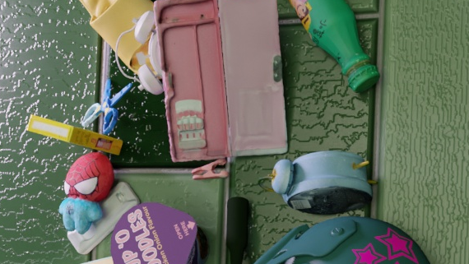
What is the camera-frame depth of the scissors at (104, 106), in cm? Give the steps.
Edge pixels: (132, 81), (106, 135)
Physical size across the view ≈ 9.2 cm
Size in the image = sqrt((132 - 106)^2 + (135 - 81)^2) = 60 px
Focal length ≈ 760 px
Depth = focal length * physical size / size in the image = 760 * 9.2 / 60 = 116.5 cm
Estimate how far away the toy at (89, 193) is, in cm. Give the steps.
Edge pixels: (98, 151), (71, 232)
Physical size across the view ≈ 13.3 cm
Size in the image = sqrt((98 - 71)^2 + (232 - 151)^2) = 85 px
Depth = focal length * physical size / size in the image = 760 * 13.3 / 85 = 118.9 cm
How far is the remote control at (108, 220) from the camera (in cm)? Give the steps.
Edge pixels: (73, 248), (133, 189)
Physical size across the view ≈ 13.1 cm
Size in the image = sqrt((133 - 73)^2 + (248 - 189)^2) = 84 px
Depth = focal length * physical size / size in the image = 760 * 13.1 / 84 = 118.5 cm
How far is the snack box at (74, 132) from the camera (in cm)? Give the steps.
Edge pixels: (28, 122), (121, 148)
Physical size across the view ≈ 14.6 cm
Size in the image = sqrt((121 - 28)^2 + (148 - 122)^2) = 97 px
Depth = focal length * physical size / size in the image = 760 * 14.6 / 97 = 114.4 cm
